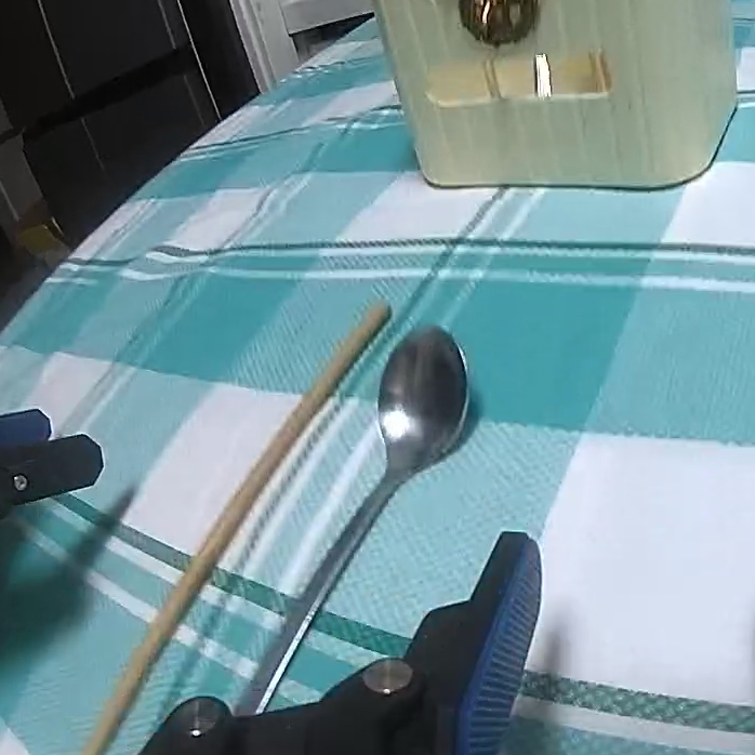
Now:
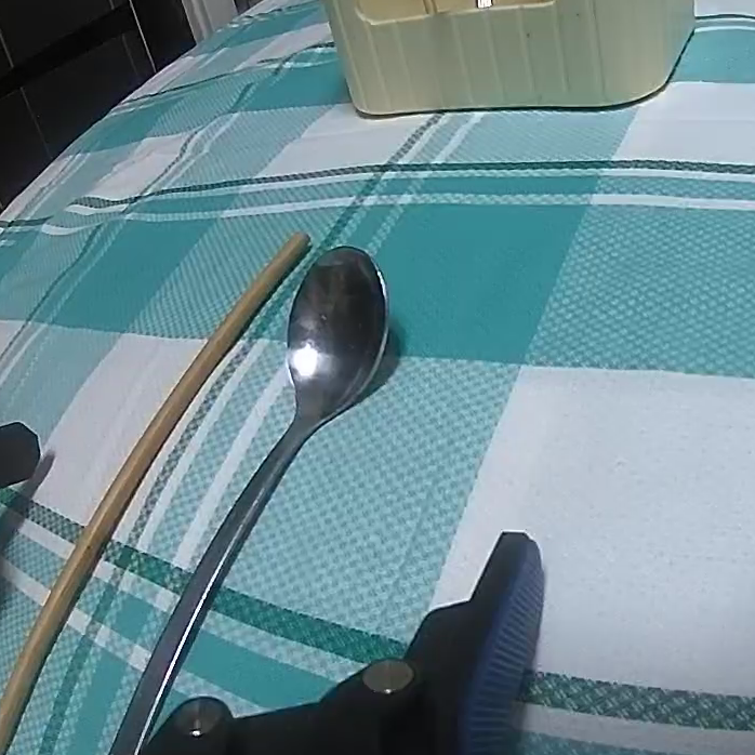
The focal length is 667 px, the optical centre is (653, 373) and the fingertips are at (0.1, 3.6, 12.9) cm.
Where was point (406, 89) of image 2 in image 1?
[472, 164]
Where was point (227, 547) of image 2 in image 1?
[329, 578]
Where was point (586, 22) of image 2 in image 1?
[636, 111]
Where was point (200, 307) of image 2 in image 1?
[291, 364]
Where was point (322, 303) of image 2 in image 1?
[410, 373]
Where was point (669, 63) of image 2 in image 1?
[712, 143]
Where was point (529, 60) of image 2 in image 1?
[584, 143]
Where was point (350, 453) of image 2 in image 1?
[436, 503]
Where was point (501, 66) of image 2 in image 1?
[559, 148]
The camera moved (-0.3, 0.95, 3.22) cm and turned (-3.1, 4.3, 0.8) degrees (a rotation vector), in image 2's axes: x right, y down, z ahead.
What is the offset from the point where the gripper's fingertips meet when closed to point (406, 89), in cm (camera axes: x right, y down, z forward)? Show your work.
Match in image 1: (472, 164)
Lens distortion: too large to triangulate
Estimated depth ≈ 26.8 cm
Right of the camera ≈ -11.2 cm
Down from the camera ≈ -12.9 cm
Offset = (right, down, depth) − fingertips = (-11.2, -12.9, 26.8) − (0.1, 3.6, 12.9) = (-11.3, -16.5, 13.9) cm
Would the fingertips close on that exact spot? no
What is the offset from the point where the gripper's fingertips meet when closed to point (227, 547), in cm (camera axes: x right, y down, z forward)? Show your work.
Match in image 1: (329, 578)
Lens distortion: too large to triangulate
Estimated depth ≈ 13.2 cm
Right of the camera ≈ -10.2 cm
Down from the camera ≈ 4.2 cm
Offset = (right, down, depth) − fingertips = (-10.2, 4.2, 13.2) − (0.1, 3.6, 12.9) = (-10.3, 0.6, 0.3) cm
Would the fingertips close on that exact spot? no
